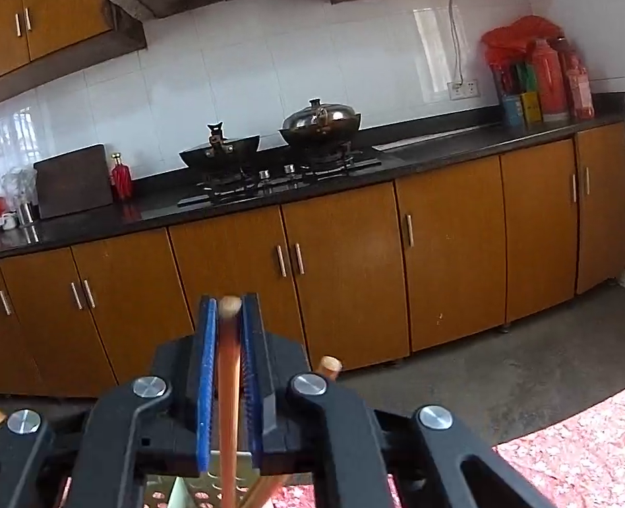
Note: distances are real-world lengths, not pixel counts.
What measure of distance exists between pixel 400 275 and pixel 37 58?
1630mm

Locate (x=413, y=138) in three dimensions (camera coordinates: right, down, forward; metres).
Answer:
(0.477, -0.513, 1.788)

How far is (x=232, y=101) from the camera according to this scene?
1.69 metres

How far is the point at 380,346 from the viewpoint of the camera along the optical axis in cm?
147.8

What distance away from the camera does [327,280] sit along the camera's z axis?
1.37m

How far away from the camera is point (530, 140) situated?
1.29m

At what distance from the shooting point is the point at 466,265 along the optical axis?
1.40 metres

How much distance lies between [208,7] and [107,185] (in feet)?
3.15

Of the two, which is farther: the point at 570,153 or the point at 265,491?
the point at 570,153

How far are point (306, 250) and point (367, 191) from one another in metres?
0.27

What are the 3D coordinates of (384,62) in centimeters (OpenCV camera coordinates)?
(35.7, -84.8, 169.3)

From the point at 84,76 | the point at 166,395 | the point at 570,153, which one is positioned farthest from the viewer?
the point at 84,76

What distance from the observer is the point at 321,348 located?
145.9cm

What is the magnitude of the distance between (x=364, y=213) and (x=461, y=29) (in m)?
1.15

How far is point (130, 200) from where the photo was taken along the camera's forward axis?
64.70 inches

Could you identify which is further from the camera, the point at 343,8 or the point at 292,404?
the point at 343,8

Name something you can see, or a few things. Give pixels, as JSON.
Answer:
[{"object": "upright chopstick", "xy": [231, 420]}]

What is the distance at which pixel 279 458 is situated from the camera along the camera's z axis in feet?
0.22
